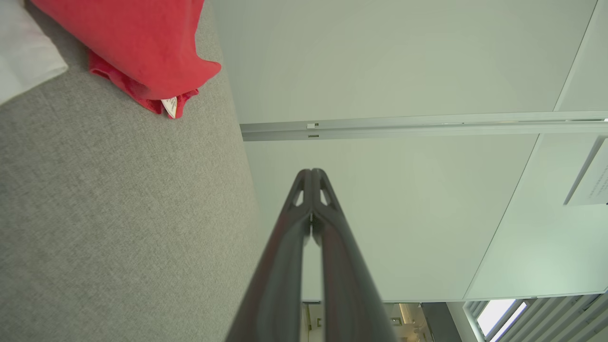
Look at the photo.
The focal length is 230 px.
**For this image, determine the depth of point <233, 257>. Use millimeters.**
348 millimeters

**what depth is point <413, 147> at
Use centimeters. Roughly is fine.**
76 centimeters

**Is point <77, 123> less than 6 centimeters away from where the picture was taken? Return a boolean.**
false

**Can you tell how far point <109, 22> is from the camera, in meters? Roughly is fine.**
0.12 meters

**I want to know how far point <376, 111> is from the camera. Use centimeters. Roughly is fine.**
70 centimeters

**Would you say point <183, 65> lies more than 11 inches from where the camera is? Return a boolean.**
false

